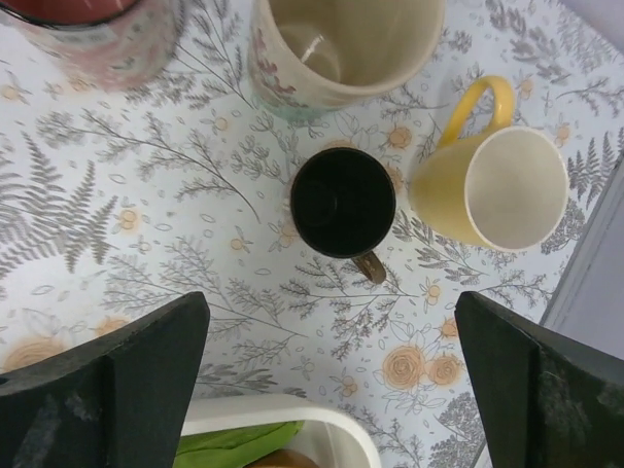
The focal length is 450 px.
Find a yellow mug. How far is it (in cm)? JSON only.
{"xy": [488, 193], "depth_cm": 35.5}
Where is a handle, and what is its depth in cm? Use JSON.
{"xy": [367, 261], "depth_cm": 28.9}
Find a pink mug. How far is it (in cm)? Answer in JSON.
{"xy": [106, 35], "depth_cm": 20.7}
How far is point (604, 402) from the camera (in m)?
0.068
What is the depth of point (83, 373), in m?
0.080
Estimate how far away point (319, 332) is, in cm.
36.4
